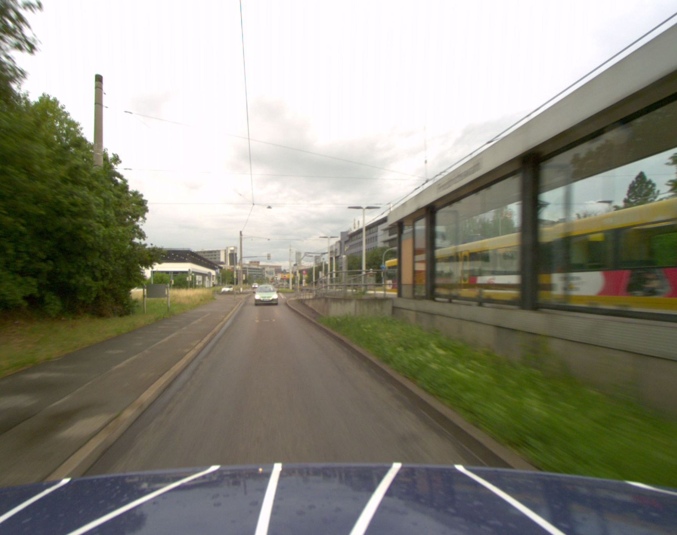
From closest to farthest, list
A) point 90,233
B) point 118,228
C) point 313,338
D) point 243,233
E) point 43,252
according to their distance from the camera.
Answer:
1. point 43,252
2. point 90,233
3. point 313,338
4. point 118,228
5. point 243,233

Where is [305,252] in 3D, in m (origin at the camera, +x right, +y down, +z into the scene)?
(-6.87, -2.87, 67.49)

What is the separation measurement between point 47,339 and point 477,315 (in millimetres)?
9880

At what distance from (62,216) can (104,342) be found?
323 centimetres

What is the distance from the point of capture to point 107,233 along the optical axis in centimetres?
963

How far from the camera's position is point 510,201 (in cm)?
824

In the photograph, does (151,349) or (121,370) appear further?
(151,349)

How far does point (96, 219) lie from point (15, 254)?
2.96 metres

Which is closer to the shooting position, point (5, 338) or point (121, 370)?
point (121, 370)

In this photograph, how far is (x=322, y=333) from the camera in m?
10.9

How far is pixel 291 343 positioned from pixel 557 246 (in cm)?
637

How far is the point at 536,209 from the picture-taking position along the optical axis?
224 inches

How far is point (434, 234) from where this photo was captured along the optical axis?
920 centimetres

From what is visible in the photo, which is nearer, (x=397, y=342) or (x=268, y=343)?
(x=397, y=342)

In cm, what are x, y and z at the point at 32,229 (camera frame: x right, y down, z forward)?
(-677, -87, 680)

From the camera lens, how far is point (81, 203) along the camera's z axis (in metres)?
7.24

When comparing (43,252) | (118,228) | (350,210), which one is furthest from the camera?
(350,210)

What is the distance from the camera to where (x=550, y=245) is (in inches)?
215

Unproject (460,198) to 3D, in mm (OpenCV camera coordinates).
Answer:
(2358, -1380, 7830)

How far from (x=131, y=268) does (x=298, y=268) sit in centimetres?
2205

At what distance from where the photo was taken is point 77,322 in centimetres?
1028

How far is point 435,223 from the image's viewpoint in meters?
9.24

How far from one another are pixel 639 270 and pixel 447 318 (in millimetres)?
6685
